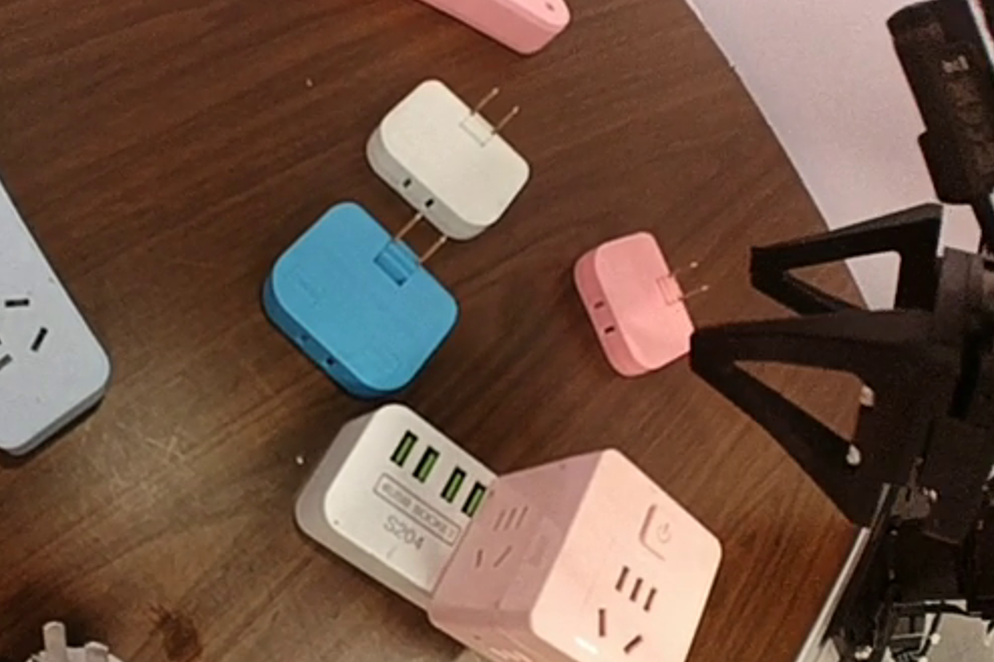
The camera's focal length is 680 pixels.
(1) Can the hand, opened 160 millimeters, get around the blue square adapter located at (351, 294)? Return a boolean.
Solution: true
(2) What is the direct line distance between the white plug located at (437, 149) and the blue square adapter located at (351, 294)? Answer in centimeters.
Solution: Straight line: 8 centimeters.
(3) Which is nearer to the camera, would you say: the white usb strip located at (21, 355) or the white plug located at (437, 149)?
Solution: The white usb strip, I think.
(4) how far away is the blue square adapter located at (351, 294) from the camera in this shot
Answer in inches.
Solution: The depth is 9 inches.
